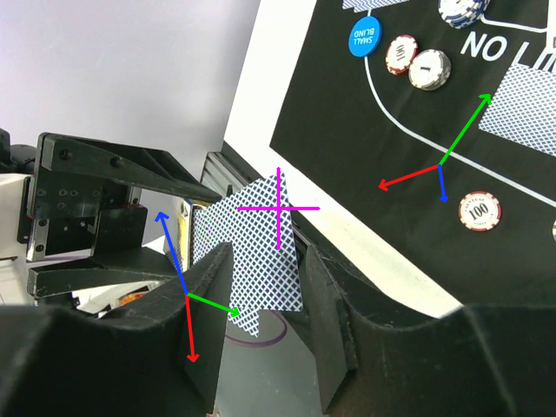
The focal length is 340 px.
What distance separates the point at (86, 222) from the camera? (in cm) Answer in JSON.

{"result_cm": 27.4}

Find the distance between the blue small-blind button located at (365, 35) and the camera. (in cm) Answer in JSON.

{"result_cm": 44.3}

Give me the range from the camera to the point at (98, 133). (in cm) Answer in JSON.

{"result_cm": 65.9}

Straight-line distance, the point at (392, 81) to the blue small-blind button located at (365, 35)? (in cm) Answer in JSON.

{"result_cm": 7.9}

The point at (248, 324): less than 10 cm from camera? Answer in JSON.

{"result": false}

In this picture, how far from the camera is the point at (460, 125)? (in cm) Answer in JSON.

{"result_cm": 35.4}

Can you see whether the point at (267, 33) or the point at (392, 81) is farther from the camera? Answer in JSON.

{"result": "point at (267, 33)"}

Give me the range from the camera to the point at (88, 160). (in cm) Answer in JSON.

{"result_cm": 23.2}

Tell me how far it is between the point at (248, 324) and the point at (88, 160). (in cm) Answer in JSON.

{"result_cm": 15.6}

